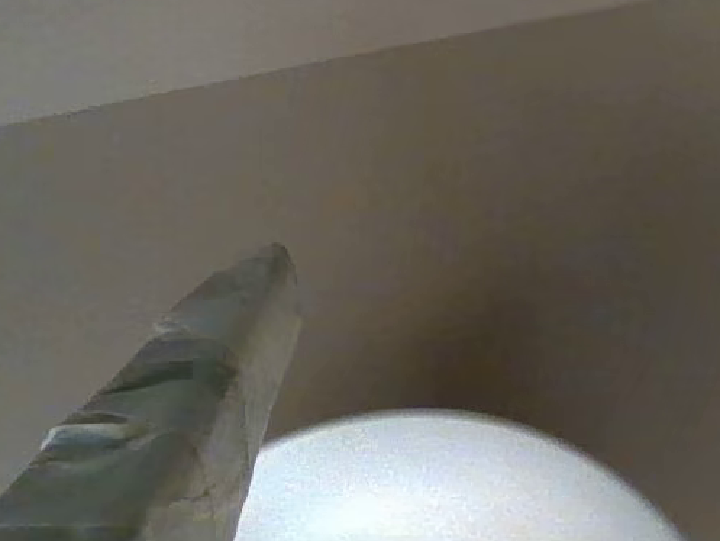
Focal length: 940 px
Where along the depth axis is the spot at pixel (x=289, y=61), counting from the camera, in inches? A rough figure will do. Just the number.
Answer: 11
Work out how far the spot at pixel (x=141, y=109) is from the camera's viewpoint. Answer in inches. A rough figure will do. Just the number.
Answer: 11
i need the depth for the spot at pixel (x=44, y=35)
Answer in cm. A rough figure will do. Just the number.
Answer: 28
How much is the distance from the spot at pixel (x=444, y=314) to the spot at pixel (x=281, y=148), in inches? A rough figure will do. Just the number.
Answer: 3
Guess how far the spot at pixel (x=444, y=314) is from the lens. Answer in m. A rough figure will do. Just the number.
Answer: 0.23
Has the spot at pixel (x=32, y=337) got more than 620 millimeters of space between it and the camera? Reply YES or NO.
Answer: NO
